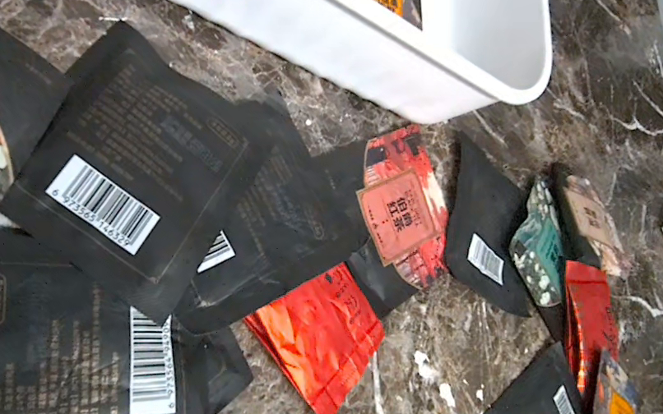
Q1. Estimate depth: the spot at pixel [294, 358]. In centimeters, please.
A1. 22.0 centimeters

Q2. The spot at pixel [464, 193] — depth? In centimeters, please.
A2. 33.3 centimeters

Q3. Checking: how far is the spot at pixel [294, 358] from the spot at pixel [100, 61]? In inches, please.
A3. 5.2 inches

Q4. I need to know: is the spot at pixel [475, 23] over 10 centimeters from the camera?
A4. Yes

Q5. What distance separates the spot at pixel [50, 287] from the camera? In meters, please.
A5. 0.169 meters

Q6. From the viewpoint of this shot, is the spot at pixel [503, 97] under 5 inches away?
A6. No

